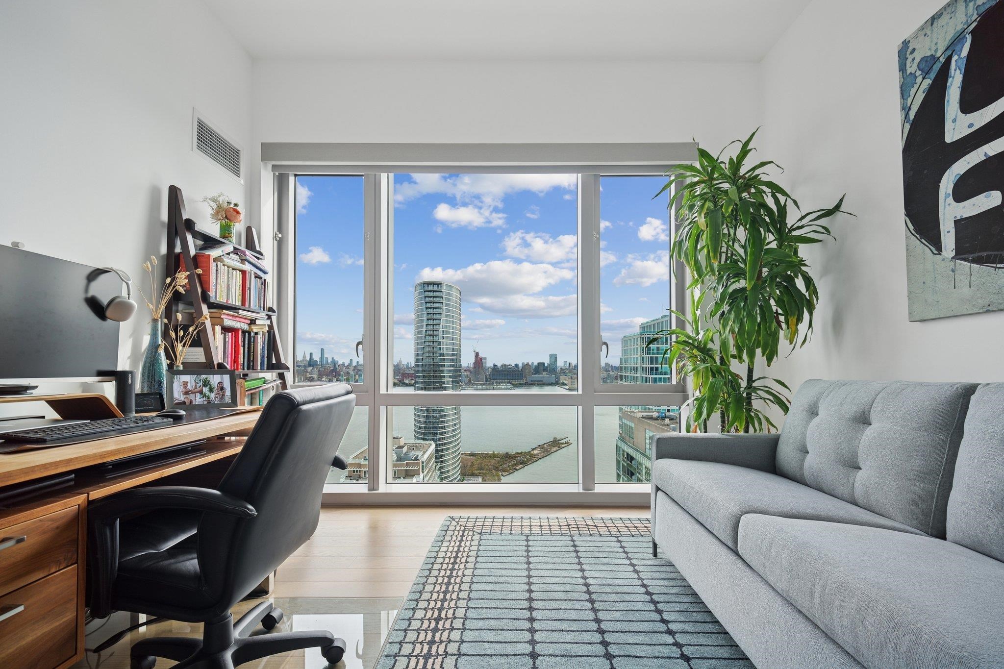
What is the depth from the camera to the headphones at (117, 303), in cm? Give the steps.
Edge pixels: (113, 267), (113, 321)
True size across the view ~ 19.7 cm
Size in pixels = 321 - 267 = 54 px
Focal length ~ 670 px
Depth = focal length * true size / size in pixels = 670 * 19.7 / 54 = 244.4 cm
